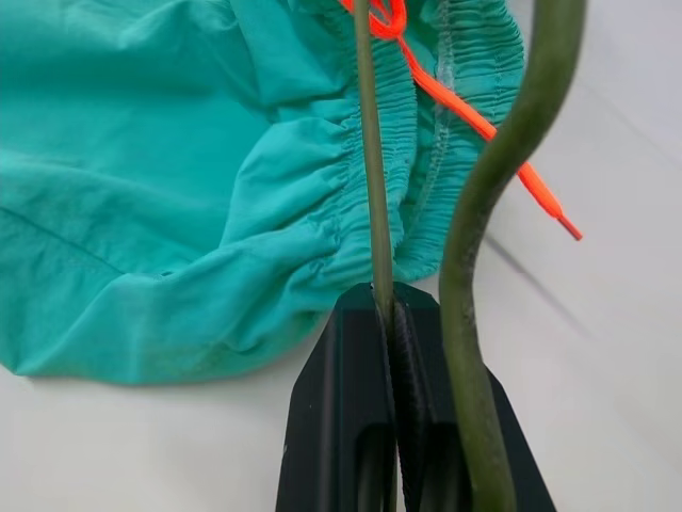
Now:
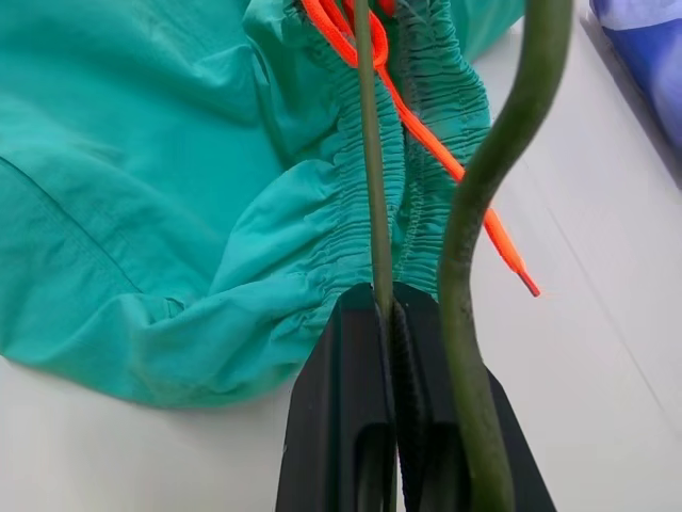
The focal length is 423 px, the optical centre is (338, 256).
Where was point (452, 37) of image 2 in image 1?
out of view
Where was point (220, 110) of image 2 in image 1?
[153, 77]
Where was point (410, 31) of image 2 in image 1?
out of view
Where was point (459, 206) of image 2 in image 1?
on the gripper
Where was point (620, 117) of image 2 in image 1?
out of view
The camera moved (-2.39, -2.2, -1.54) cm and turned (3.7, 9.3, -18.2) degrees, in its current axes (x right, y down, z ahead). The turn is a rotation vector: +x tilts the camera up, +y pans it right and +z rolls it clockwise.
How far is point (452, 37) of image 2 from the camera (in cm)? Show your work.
Match in image 1: out of view, so can't triangulate
Estimated depth ≈ 14.9 cm
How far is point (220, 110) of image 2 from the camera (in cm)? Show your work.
Match in image 1: (153, 77)
Lens distortion: small
Without the rotation = (153, 77) rotated by (-3.7, -9.3, 18.2) degrees = (139, 34)
Disparity in x = 139 - 220 = -81 px
Pixels from centre = 139 - 338 = -199 px
Depth = (focal length * move right - pixels from centre * move ahead) / disparity = (423 * (-2.39) - (-199) * (-1.54)) / (-81) = (-1010.97 - 306.46) / (-81) = -1317.43 / (-81) = 16.3 cm
